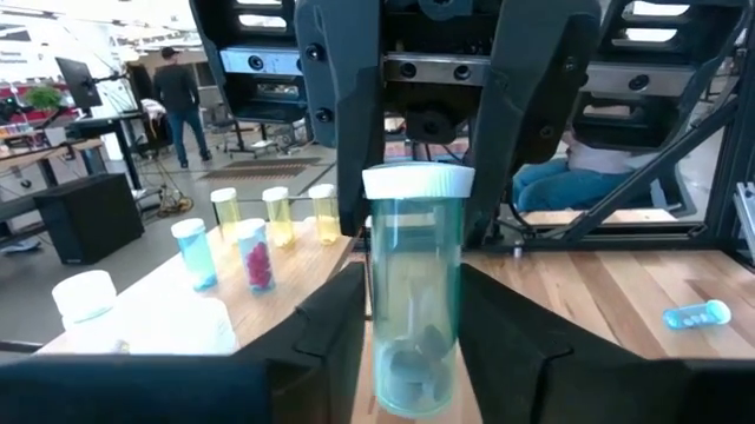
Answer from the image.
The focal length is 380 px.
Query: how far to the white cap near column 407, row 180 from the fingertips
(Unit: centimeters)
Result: 3.3 cm
